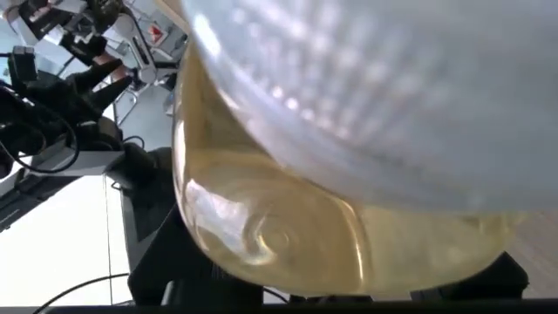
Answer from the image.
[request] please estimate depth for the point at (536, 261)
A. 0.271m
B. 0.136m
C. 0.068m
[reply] A. 0.271m
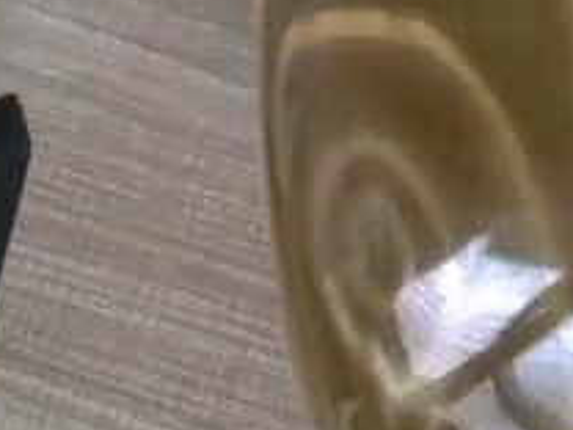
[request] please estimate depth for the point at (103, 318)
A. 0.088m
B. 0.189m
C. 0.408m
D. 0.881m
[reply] B. 0.189m
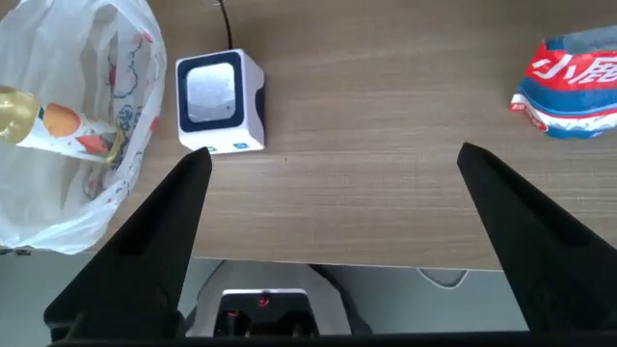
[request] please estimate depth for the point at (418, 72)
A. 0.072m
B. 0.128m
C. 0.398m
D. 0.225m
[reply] C. 0.398m
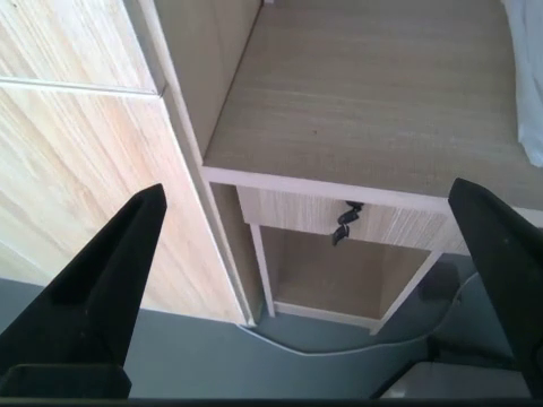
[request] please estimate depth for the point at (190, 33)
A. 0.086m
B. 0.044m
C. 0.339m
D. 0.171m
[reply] C. 0.339m
